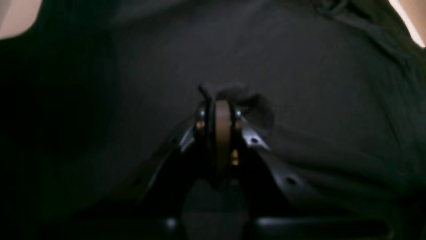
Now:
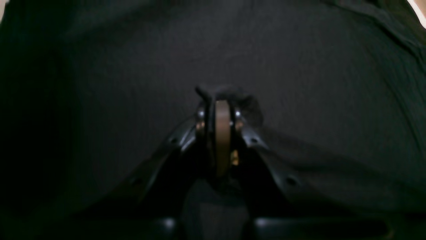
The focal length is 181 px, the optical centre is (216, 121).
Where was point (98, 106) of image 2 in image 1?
[138, 75]
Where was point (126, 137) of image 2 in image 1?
[160, 102]
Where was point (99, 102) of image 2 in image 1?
[139, 72]
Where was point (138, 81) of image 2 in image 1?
[172, 59]
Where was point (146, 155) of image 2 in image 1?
[176, 118]
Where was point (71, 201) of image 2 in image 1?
[113, 147]
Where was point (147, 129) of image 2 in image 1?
[178, 98]
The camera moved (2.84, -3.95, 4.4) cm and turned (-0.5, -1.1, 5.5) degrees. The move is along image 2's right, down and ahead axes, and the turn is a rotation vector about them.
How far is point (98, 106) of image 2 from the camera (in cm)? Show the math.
In image 1: (138, 75)
Lens distortion: small
With the camera's turn undone = (138, 75) rotated by (0.5, 1.1, -5.5) degrees = (138, 81)
Parallax in x = 138 - 98 = 40 px
Pixels from centre = 138 - 216 = -78 px
Depth = (focal length × move right - pixels from centre × move ahead) / parallax = (181 × 2.84 - (-78) × 4.4) / 40 = (514.04 - (-343.2)) / 40 = 857.24 / 40 = 21.4 cm
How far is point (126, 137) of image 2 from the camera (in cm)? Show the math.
In image 1: (160, 102)
Lens distortion: small
With the camera's turn undone = (160, 102) rotated by (0.5, 1.1, -5.5) degrees = (162, 106)
Parallax in x = 162 - 126 = 36 px
Pixels from centre = 162 - 216 = -54 px
Depth = (focal length × move right - pixels from centre × move ahead) / parallax = (181 × 2.84 - (-54) × 4.4) / 36 = (514.04 - (-237.6)) / 36 = 751.64 / 36 = 20.9 cm
